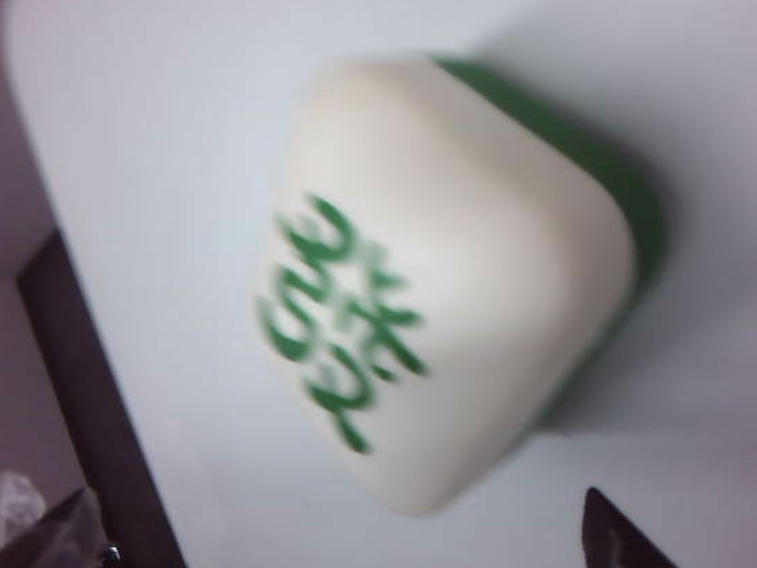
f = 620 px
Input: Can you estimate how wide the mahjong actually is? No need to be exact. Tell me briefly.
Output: Looks like 8 cm.
